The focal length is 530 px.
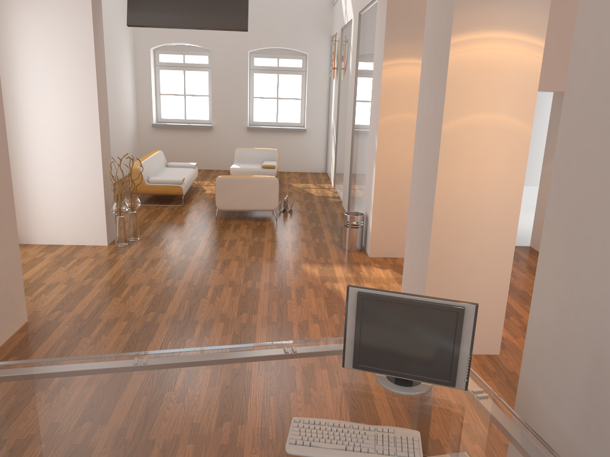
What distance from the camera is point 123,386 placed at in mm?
2158

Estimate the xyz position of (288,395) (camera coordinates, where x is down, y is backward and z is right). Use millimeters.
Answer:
(676, -2137, -69)

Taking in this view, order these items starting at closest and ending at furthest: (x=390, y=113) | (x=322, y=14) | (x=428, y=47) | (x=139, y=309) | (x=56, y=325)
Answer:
(x=428, y=47)
(x=56, y=325)
(x=139, y=309)
(x=390, y=113)
(x=322, y=14)

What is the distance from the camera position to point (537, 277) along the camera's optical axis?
225cm

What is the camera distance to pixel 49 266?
5.61m

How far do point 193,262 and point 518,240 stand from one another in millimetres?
7103

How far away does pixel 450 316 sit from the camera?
81.5 inches

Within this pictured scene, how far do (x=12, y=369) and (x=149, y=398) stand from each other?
0.67 m

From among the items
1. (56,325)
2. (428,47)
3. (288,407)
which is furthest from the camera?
(56,325)

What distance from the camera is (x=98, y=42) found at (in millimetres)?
5921

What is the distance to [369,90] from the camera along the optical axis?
21.8 feet

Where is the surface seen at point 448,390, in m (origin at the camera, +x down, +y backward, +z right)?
(0.68, -2.22, 0.60)

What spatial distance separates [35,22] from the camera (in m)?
5.70

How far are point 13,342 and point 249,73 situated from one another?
9134 millimetres

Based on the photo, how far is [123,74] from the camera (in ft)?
35.0

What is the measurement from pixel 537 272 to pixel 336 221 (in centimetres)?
573

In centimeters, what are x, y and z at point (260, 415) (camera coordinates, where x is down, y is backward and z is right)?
(71, -200, -17)

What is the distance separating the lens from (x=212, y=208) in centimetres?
844

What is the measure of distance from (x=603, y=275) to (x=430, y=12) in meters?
2.79

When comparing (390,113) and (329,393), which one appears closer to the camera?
(329,393)

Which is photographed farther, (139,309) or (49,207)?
(49,207)

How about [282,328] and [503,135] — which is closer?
[503,135]

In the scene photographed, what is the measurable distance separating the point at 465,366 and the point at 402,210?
13.7 ft
